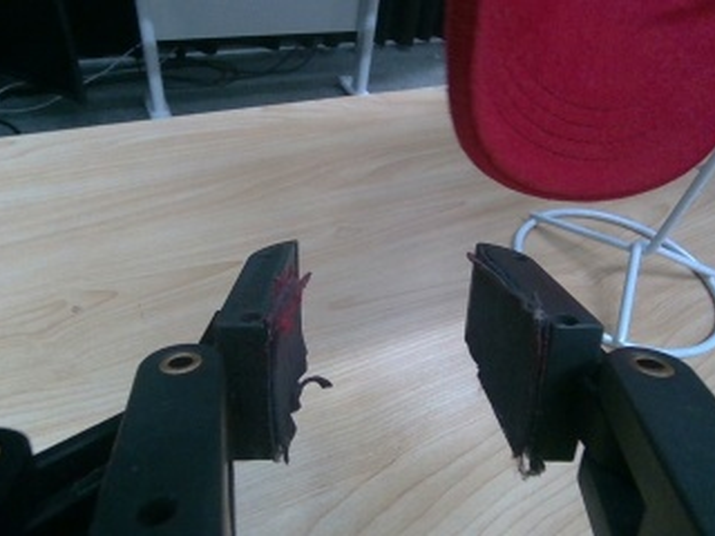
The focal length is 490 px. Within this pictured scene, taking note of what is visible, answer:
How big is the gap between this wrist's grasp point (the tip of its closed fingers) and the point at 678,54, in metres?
0.12

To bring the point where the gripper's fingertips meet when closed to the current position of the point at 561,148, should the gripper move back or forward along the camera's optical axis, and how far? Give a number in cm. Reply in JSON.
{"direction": "forward", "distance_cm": 2.5}

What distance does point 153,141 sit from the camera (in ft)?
1.24

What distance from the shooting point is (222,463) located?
54mm

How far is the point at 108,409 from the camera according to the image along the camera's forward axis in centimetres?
21.3

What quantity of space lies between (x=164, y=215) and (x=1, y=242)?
0.09 metres

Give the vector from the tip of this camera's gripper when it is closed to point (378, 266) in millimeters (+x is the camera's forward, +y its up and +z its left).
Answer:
(192, 8, -7)

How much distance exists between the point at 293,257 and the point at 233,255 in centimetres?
20.5

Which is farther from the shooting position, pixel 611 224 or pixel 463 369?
pixel 611 224

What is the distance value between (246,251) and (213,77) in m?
1.78

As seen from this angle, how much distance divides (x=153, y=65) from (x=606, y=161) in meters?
1.59

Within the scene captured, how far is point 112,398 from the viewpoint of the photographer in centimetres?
21.8

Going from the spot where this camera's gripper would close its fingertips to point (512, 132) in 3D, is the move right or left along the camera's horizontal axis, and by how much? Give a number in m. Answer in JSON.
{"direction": "right", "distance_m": 0.034}

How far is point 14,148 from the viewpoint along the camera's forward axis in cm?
35.0

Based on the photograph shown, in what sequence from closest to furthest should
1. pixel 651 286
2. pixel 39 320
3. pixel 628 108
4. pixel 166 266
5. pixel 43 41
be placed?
1. pixel 628 108
2. pixel 39 320
3. pixel 166 266
4. pixel 651 286
5. pixel 43 41

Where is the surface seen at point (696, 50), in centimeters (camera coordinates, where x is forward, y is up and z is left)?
(14.8, 6.5, -10.2)

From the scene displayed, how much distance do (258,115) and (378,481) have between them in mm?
336

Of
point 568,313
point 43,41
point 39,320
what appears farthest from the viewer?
point 43,41

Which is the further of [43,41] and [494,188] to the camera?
[43,41]

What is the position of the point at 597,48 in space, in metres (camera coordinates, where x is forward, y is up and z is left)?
(0.134, 0.060, -0.065)

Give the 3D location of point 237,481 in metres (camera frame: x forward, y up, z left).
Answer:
(0.198, -0.088, 0.050)

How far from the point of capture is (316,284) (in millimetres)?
287

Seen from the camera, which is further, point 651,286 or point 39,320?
point 651,286

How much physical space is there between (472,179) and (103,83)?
1763mm

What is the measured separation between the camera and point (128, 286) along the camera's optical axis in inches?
10.53

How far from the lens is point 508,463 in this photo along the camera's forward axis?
0.722 feet

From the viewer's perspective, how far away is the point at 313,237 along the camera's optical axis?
12.55 inches
